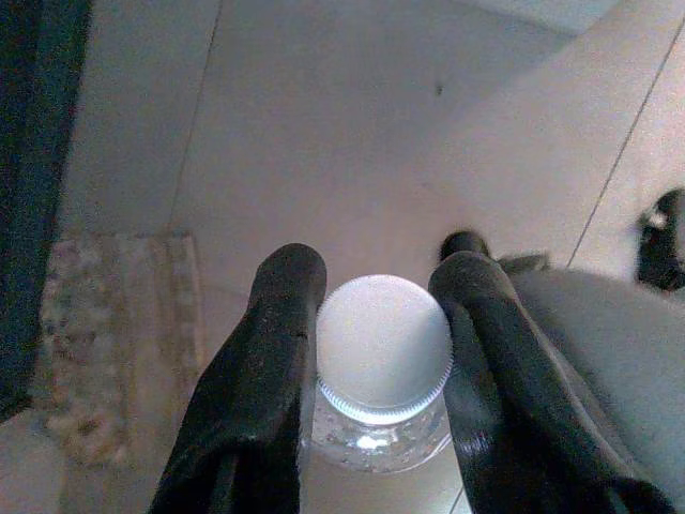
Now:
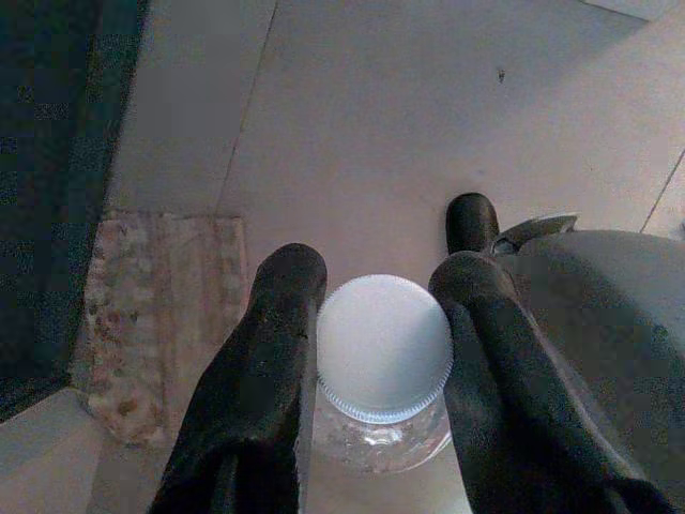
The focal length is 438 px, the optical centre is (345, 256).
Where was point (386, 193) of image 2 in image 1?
[334, 207]
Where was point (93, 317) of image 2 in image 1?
[50, 338]
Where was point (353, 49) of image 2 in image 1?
[295, 67]
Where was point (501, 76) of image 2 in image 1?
[439, 90]
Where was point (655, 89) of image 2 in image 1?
[586, 101]
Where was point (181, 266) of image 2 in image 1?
[135, 284]
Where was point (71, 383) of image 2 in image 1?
[30, 405]
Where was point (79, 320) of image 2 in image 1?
[36, 340]
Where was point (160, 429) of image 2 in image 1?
[123, 448]
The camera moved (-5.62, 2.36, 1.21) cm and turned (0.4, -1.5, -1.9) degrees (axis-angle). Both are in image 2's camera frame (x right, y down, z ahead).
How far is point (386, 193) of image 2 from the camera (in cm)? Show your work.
In image 1: (334, 207)
Lens distortion: small
Without the rotation = (334, 207) rotated by (-0.4, 1.5, 1.9) degrees = (347, 210)
Parallax in x = 347 - 386 = -39 px
Pixels from centre = 347 - 345 = 2 px
Depth = (focal length × move right - pixels from centre × move ahead) / parallax = (438 × (-5.62) - 2 × 1.21) / (-39) = (-2461.56 - 2.42) / (-39) = -2463.98 / (-39) = 63.2 cm
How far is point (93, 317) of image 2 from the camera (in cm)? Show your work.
In image 1: (50, 338)
Lens distortion: small
Without the rotation = (50, 338) rotated by (-0.4, 1.5, 1.9) degrees = (63, 330)
Parallax in x = 63 - 93 = -30 px
Pixels from centre = 63 - 345 = -282 px
Depth = (focal length × move right - pixels from centre × move ahead) / parallax = (438 × (-5.62) - (-282) × 1.21) / (-30) = (-2461.56 - (-341.22)) / (-30) = -2120.34 / (-30) = 70.7 cm
